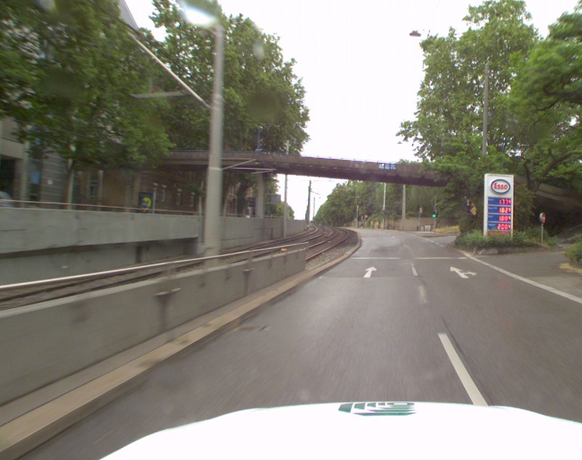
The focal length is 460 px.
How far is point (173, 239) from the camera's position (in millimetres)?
25402

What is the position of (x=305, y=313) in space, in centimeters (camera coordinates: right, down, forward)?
(32, 149, 847)

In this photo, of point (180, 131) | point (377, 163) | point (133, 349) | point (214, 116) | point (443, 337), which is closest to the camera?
point (133, 349)

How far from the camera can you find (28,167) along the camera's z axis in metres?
40.5

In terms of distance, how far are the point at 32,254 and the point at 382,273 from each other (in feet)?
37.3

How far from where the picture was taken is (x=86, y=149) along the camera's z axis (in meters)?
32.6

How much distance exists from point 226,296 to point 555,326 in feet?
18.7

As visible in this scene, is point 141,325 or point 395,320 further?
point 395,320

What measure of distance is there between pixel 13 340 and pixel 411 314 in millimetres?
5828

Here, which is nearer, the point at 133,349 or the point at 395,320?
the point at 133,349

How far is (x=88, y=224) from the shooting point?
18.9 metres

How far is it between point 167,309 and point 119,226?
1508 centimetres

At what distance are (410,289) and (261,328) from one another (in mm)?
5270

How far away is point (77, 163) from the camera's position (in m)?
38.4

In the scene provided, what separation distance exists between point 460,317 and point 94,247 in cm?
1594

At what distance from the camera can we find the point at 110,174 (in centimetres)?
5458

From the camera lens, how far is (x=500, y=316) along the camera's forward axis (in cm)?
768

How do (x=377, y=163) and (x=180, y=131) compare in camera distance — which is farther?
(x=180, y=131)

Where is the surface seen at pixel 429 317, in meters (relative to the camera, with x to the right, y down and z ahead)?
(2.40, 1.49, 7.66)

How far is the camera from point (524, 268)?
54.0 feet

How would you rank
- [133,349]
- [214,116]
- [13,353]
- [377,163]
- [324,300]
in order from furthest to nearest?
[377,163] → [324,300] → [214,116] → [133,349] → [13,353]

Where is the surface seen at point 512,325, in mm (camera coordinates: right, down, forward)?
(3521, 1501, 6886)

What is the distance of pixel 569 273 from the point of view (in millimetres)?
14235
